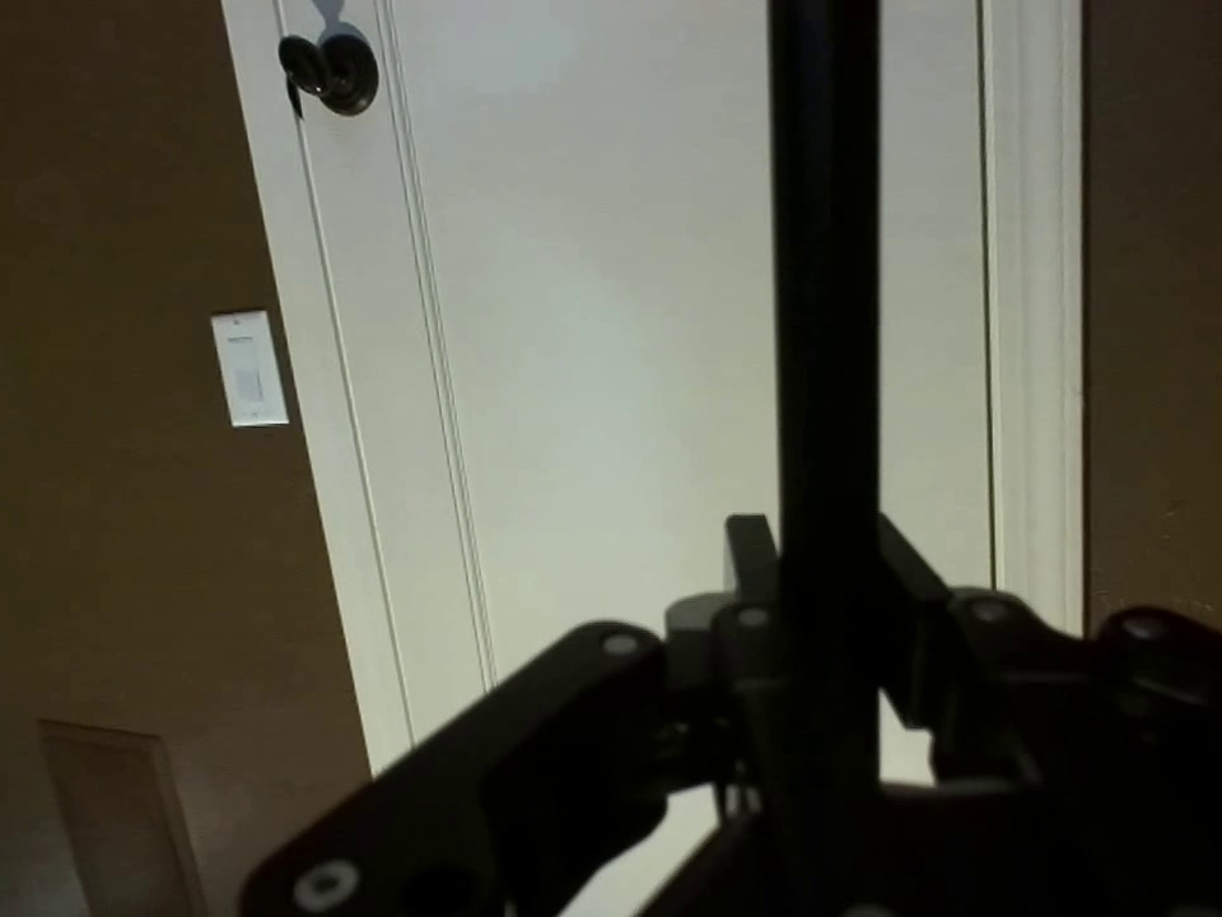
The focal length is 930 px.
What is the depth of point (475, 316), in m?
0.847
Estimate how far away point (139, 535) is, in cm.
108.6
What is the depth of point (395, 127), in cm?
82.9
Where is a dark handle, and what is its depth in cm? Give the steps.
Location: (331, 68)
Edges: (287, 77), (378, 72)
Apparent size = sqrt((378 - 287)**2 + (77 - 72)**2) = 91 px
True size ~ 7.9 cm
Depth = focal length * true size / apparent size = 930 * 7.9 / 91 = 80.7 cm
